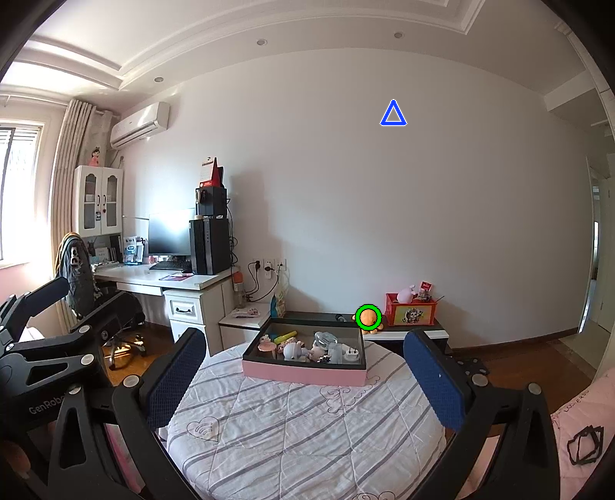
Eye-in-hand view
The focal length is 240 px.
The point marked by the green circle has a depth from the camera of 1.4 metres.
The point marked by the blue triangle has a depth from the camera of 1.4 metres.
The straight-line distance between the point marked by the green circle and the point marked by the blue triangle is 1.5 metres.
